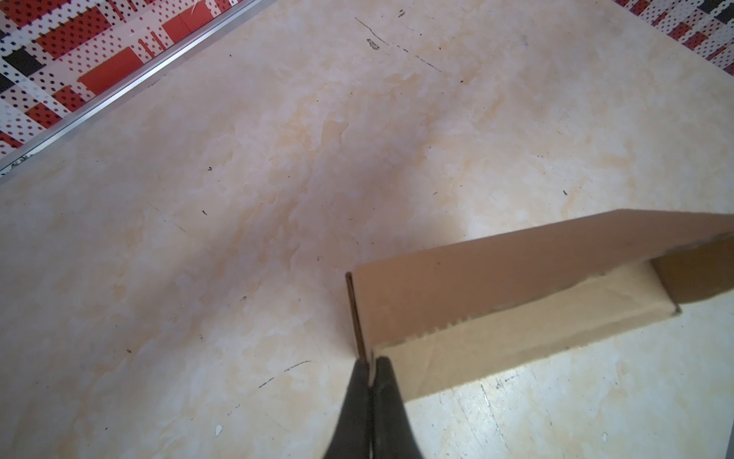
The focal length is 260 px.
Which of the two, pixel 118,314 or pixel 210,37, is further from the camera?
pixel 210,37
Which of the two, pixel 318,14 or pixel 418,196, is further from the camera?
pixel 318,14
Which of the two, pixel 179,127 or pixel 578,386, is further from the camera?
pixel 179,127
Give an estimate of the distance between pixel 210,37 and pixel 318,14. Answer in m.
~0.149 metres
